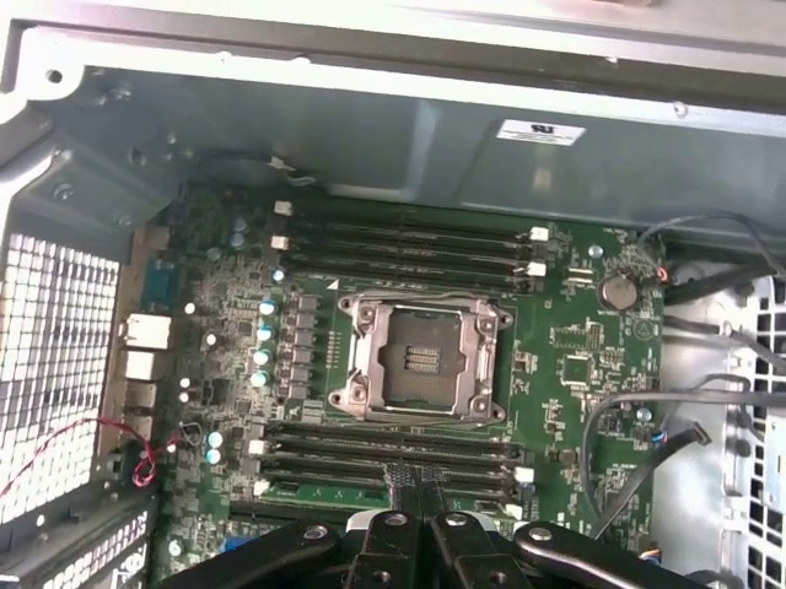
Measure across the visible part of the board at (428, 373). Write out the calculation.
Real span ≈ 29.8 cm
Opposite edges: (160, 383), (659, 365)
Span in pixels = √((659 - 160)² + (383 - 365)²) = 499 px
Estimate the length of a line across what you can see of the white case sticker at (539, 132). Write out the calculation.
Real span ≈ 3.1 cm
Opposite edges: (501, 128), (580, 137)
Span in pixels = √((580 - 501)² + (137 - 128)²) = 80 px
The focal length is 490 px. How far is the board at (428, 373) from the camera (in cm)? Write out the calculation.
Distance from the camera = focal length · real span / span in pixels = 490 · 29.8 / 499 = 29.3 cm
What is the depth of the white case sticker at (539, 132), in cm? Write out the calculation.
Distance from the camera = focal length · real span / span in pixels = 490 · 3.1 / 80 = 19.0 cm
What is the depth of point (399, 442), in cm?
28.2
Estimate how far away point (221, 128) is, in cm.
21.4
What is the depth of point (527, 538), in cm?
10.0
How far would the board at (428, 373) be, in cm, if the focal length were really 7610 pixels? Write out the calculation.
Distance from the camera = focal length · real span / span in pixels = 7610 · 29.8 / 499 = 454.5 cm
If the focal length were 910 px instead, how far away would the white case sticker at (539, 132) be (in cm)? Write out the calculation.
Distance from the camera = focal length · real span / span in pixels = 910 · 3.1 / 80 = 35.3 cm
